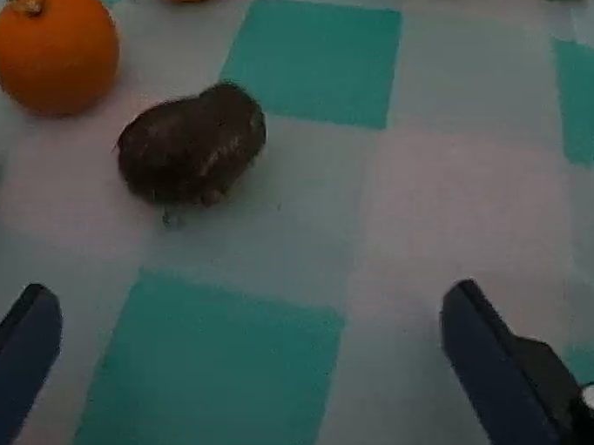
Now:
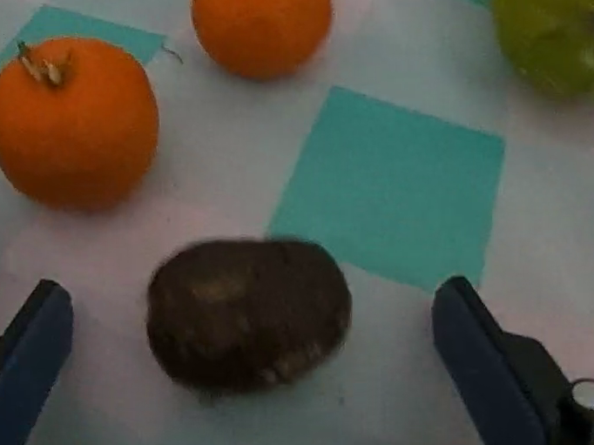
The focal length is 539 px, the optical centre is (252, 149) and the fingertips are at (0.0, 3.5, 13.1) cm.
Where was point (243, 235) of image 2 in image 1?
[187, 96]
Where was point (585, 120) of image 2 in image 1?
out of view
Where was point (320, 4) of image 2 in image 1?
out of view
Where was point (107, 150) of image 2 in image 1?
[81, 57]
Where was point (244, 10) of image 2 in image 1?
out of view
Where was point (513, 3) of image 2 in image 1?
out of view
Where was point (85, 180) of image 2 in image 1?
[67, 83]
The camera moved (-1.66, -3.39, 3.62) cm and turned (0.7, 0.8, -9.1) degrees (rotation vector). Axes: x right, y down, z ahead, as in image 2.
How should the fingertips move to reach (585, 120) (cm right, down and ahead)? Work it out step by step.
Match in image 1: out of view, so can't triangulate
Depth ≈ 14.5 cm
Right of the camera ≈ 10.4 cm
Down from the camera ≈ -0.9 cm
Offset = (right, down, depth) − fingertips = (10.4, -0.9, 14.5) − (0.0, 3.5, 13.1) = (10.4, -4.4, 1.4) cm
Would closing now pinch that exact spot? no
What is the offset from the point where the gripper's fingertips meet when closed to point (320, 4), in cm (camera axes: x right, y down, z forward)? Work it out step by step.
Match in image 1: out of view, so can't triangulate
Depth ≈ 14.7 cm
Right of the camera ≈ 1.9 cm
Down from the camera ≈ -4.1 cm
Offset = (right, down, depth) − fingertips = (1.9, -4.1, 14.7) − (0.0, 3.5, 13.1) = (1.9, -7.6, 1.6) cm
Would closing now pinch that exact spot? no
